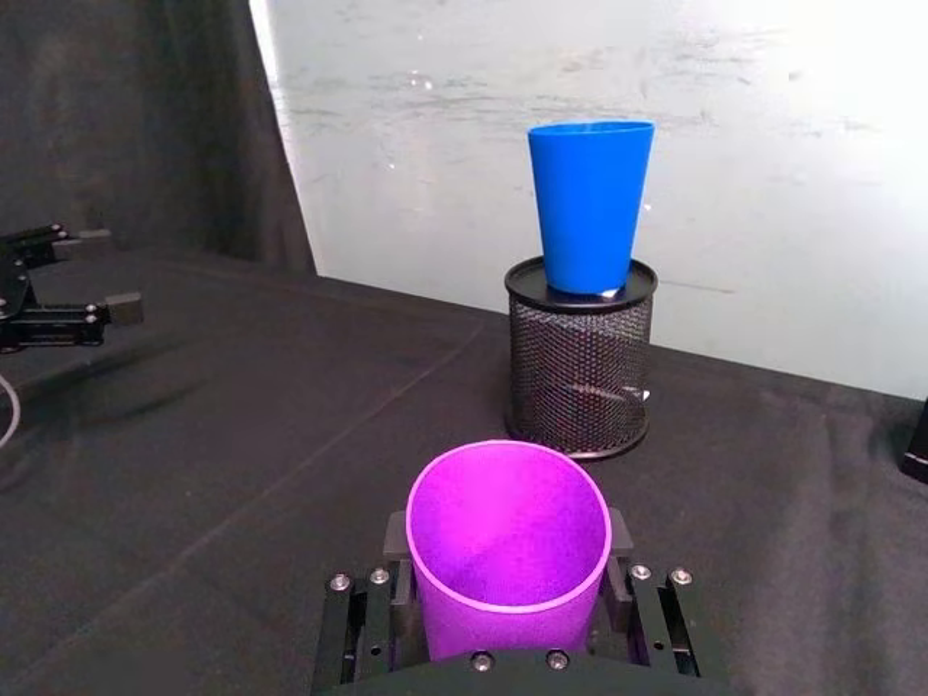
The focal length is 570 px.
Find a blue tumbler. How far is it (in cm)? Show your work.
Pixel: (590, 203)
Edges: (537, 210), (640, 210)
Apparent span = 640 - 537 = 103 px
Physical span ~ 5.1 cm
Depth = focal length * physical span / apparent span = 570 * 5.1 / 103 = 28.2 cm
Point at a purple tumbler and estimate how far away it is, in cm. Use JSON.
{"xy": [506, 557], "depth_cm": 17.5}
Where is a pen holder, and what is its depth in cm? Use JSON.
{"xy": [579, 370], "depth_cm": 30.5}
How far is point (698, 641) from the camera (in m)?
0.122
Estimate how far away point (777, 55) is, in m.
0.542
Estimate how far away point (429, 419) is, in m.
0.377
